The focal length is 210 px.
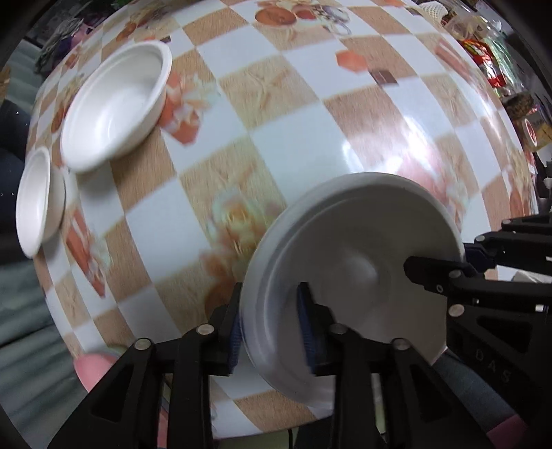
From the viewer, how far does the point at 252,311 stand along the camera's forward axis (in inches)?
3.96

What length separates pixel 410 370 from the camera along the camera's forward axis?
0.164 feet

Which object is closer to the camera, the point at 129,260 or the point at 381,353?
the point at 381,353

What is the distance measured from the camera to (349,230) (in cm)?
12.8

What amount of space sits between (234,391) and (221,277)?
0.114 meters

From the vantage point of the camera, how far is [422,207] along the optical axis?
101 mm

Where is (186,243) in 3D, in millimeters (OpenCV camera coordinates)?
(-64, 6, 153)

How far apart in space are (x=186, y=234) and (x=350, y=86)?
17.9cm

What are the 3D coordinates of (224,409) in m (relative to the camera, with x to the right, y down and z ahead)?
(-0.049, 0.178, 0.160)

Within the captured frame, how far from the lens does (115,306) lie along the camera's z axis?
16.3cm

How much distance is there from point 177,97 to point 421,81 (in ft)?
0.772

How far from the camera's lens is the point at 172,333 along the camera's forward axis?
15.9 cm

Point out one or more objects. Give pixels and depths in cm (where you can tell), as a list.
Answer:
- white plate (362, 259): 13.6 cm
- smaller bowl (38, 200)
- larger bowl (114, 107): 15.2 cm
- checked tablecloth (293, 121): 14.2 cm

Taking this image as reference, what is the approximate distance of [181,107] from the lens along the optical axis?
0.484 ft

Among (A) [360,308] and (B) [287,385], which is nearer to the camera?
(B) [287,385]

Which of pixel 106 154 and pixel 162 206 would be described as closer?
pixel 106 154

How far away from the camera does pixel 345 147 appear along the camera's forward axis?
0.141m

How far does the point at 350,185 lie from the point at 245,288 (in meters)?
0.070
